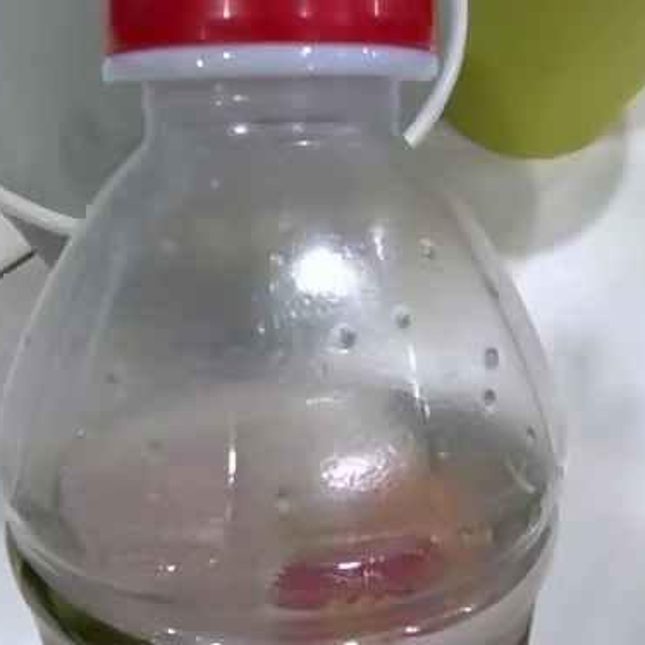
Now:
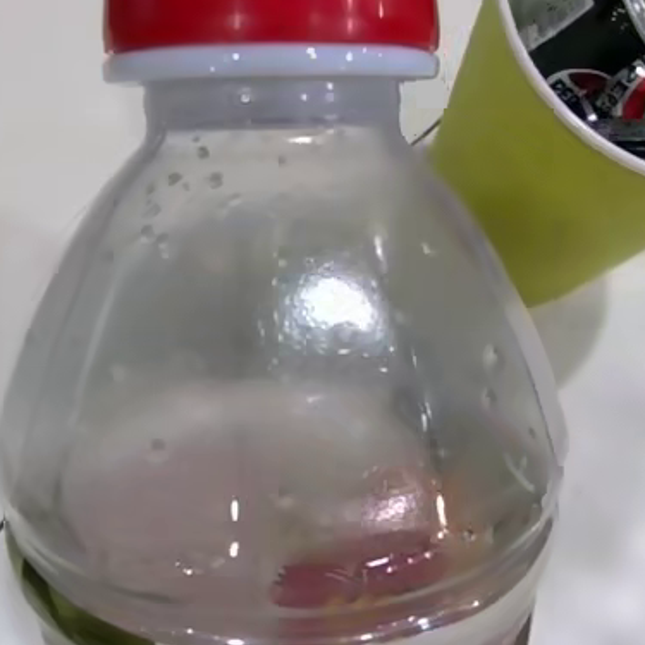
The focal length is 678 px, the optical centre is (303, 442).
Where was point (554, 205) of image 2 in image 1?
out of view
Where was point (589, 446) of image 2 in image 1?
[598, 309]
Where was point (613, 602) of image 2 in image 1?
[616, 480]
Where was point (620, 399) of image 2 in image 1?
[637, 266]
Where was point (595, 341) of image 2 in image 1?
[613, 204]
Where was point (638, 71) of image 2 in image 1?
out of view
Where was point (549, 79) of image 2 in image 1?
out of view
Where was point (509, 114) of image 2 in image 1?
out of view
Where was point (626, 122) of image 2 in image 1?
out of view
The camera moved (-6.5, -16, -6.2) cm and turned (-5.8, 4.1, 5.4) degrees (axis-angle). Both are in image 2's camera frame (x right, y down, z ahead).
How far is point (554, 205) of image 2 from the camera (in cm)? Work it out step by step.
Match in image 1: out of view, so can't triangulate
Depth ≈ 37.5 cm
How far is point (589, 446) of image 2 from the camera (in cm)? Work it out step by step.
Match in image 1: (598, 309)
Lens distortion: small
Without the rotation = (598, 309) rotated by (5.8, -4.1, -5.4) degrees = (532, 216)
Parallax in y = 216 − 446 = -230 px
Pixels from centre = 216 − 442 = -226 px
Depth = (focal length × move down − pixels from centre × move ahead) ÷ parallax = (678 × (-16) − (-226) × (-6.2)) ÷ (-230) = (-10848 − 1401.2) ÷ (-230) = -12249.2 ÷ (-230) = 53.3 cm
